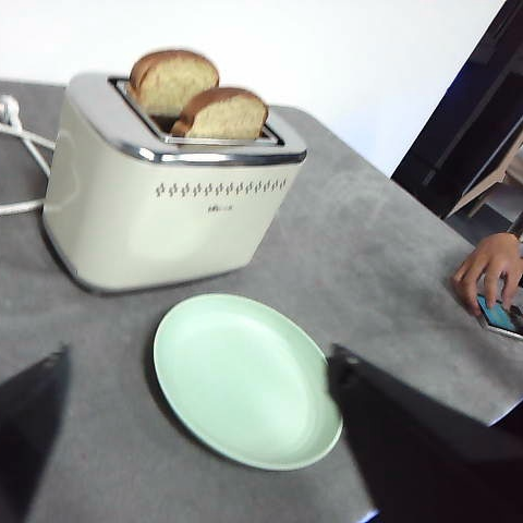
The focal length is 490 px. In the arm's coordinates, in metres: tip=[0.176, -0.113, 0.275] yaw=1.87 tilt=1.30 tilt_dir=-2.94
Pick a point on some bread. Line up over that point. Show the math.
Bread: pixel (167, 78)
Spot straight below the gripper: below the picture
Error right in the picture ≈ -0.015 m
Error up in the picture ≈ 0.405 m
Picture right, in the arm's axes = (cos(yaw), sin(yaw)) = (cos(1.87), sin(1.87)) = (-0.295, 0.956)
Picture up, in the arm's axes = (-sin(yaw), cos(yaw)) = (-0.956, -0.295)
Move = error right × picture right + error up × picture up = -0.015 × (-0.295, 0.956) + 0.405 × (-0.956, -0.295) = (-0.383, -0.134) m
Target = tip + move = (0.176, -0.113) + (-0.383, -0.134) = (-0.207, -0.247) m
Length of the move = √((-0.383)² + (-0.134)²) = 0.406 m
Lined up already (within 0.02 m)? 0.406 ≥ 0.02, so no
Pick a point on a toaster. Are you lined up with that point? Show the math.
Toaster: pixel (147, 207)
Spot straight below the gripper: below the picture
Error right in the picture ≈ -0.003 m
Error up in the picture ≈ 0.294 m
Picture right, in the arm's axes = (cos(yaw), sin(yaw)) = (cos(1.87), sin(1.87)) = (-0.295, 0.956)
Picture up, in the arm's axes = (-sin(yaw), cos(yaw)) = (-0.956, -0.295)
Move = error right × picture right + error up × picture up = -0.003 × (-0.295, 0.956) + 0.294 × (-0.956, -0.295) = (-0.280, -0.090) m
Target = tip + move = (0.176, -0.113) + (-0.280, -0.090) = (-0.104, -0.203) m
Length of the move = √((-0.280)² + (-0.090)²) = 0.294 m
Lined up (within 0.02 m)? 0.294 ≥ 0.02, so no
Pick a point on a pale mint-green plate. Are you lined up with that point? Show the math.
Pale mint-green plate: pixel (240, 371)
Spot straight below the gripper: below the picture
Error right in the picture ≈ 0.131 m
Error up in the picture ≈ 0.241 m
Picture right, in the arm's axes = (cos(yaw), sin(yaw)) = (cos(1.87), sin(1.87)) = (-0.295, 0.956)
Picture up, in the arm's axes = (-sin(yaw), cos(yaw)) = (-0.956, -0.295)
Move = error right × picture right + error up × picture up = 0.131 × (-0.295, 0.956) + 0.241 × (-0.956, -0.295) = (-0.269, 0.054) m
Target = tip + move = (0.176, -0.113) + (-0.269, 0.054) = (-0.093, -0.059) m
Length of the move = √((-0.269)² + 0.054²) = 0.274 m
Lined up (within 0.02 m)? 0.274 ≥ 0.02, so no
